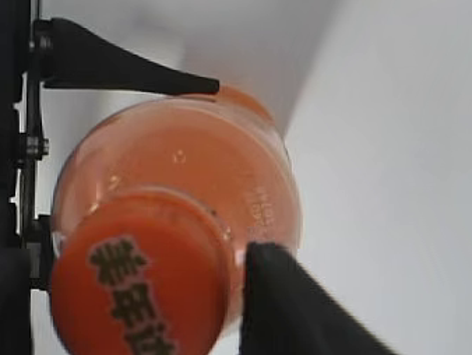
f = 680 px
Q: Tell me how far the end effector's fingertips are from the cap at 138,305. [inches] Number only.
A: 0.5
